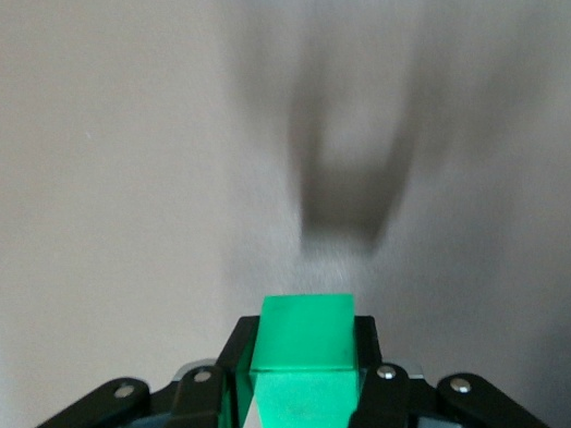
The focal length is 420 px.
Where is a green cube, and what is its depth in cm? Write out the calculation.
Pixel: (303, 363)
Edges: (252, 363), (356, 363)
Size in the image = 356 − 252 = 104 px
Real size ≈ 3.3 cm
Distance = focal length × real size ÷ size in the image = 420 × 3.3 ÷ 104 = 13.3 cm
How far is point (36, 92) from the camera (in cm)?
19.0
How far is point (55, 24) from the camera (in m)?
0.177
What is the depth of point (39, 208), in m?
0.216
